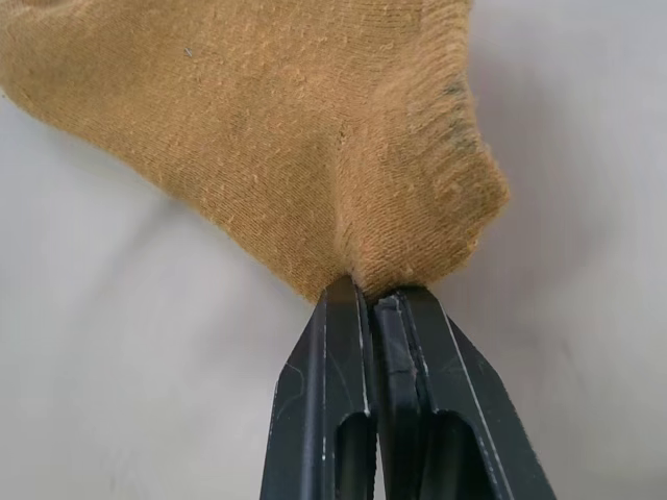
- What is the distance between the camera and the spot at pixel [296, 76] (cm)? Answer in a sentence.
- It's 10 centimetres away.
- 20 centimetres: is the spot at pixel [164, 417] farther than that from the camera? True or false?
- false
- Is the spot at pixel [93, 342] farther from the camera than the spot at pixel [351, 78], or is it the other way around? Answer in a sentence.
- The spot at pixel [93, 342] is the more distant one.
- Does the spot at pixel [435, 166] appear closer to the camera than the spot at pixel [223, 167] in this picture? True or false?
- true
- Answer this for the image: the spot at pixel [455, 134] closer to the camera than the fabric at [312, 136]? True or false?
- true
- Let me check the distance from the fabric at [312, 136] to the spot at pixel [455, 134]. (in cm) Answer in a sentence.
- I'd say 4 centimetres.
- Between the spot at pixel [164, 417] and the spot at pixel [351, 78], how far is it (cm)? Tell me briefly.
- Close to 10 centimetres.
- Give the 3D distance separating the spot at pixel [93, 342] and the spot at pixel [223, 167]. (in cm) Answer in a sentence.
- It's about 7 centimetres.
